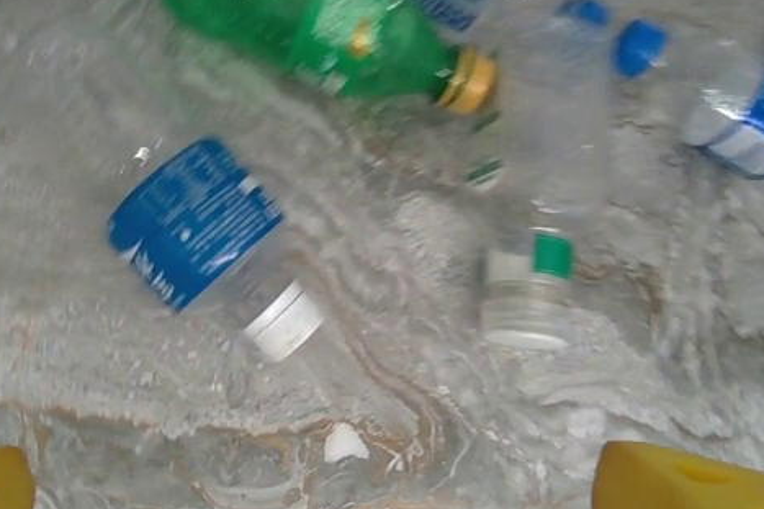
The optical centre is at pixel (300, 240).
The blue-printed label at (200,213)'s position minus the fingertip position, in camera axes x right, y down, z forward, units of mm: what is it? (-39, -45, 149)
